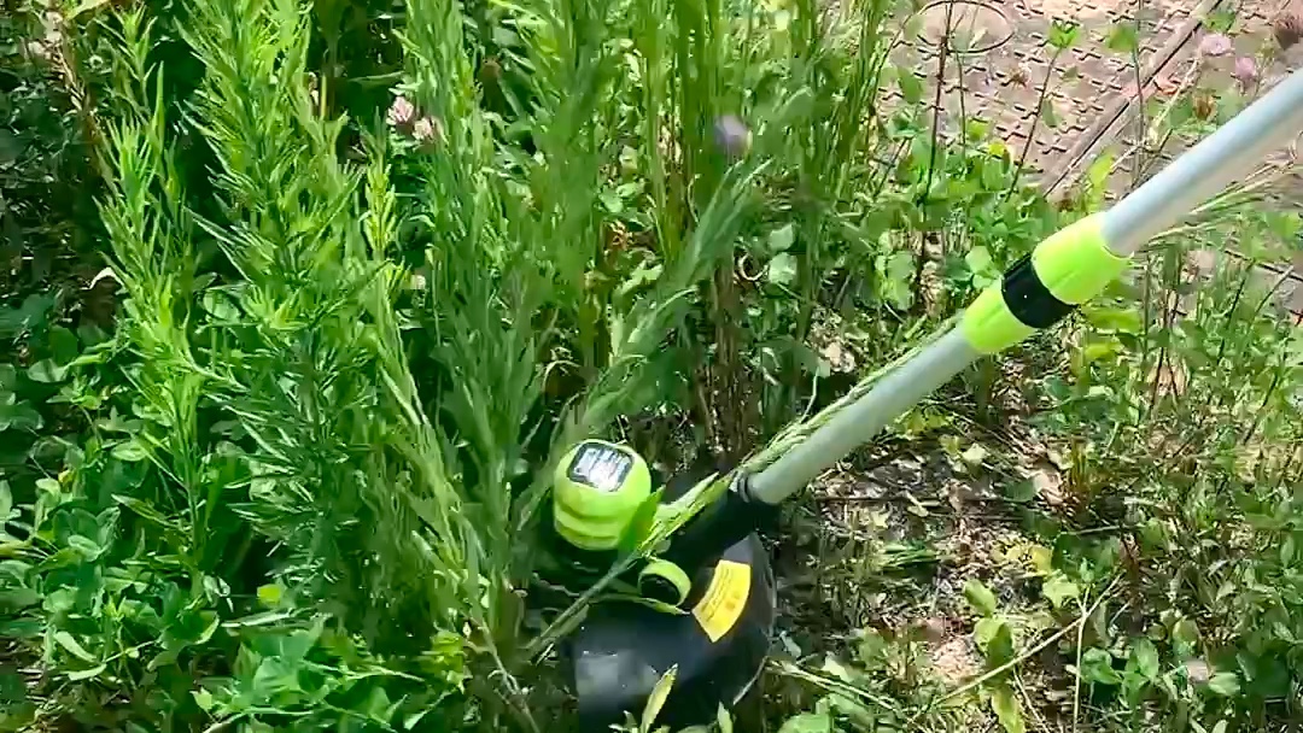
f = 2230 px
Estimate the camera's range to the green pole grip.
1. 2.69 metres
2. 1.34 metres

2.

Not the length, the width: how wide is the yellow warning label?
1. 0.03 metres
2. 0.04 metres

1.

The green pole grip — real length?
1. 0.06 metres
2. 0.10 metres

2.

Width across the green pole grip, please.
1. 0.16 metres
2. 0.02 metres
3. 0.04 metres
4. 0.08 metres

3.

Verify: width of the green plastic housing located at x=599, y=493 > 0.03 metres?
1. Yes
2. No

1.

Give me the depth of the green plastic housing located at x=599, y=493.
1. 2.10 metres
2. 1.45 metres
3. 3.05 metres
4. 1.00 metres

2.

